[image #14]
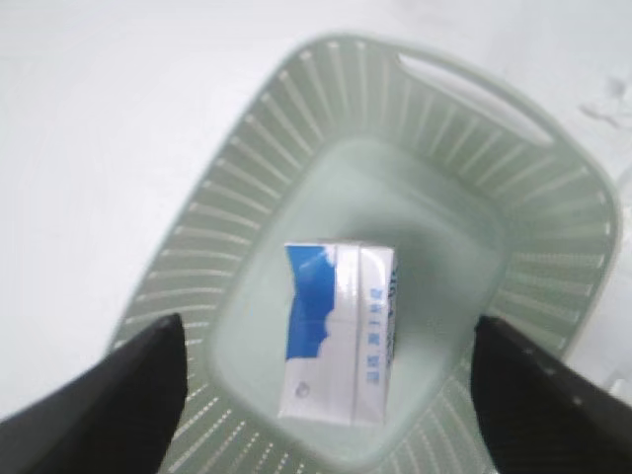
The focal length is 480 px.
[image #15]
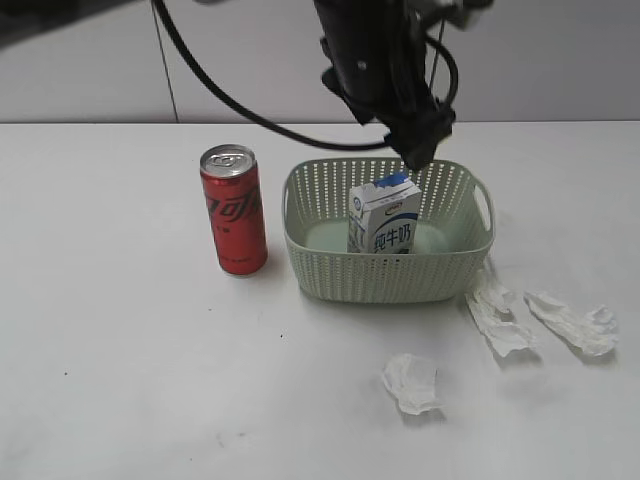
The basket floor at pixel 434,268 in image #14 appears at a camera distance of two hundred sixty millimetres.
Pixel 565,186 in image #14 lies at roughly one hundred ninety-five millimetres from the camera.
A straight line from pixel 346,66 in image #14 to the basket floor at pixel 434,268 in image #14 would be one hundred sixteen millimetres long.
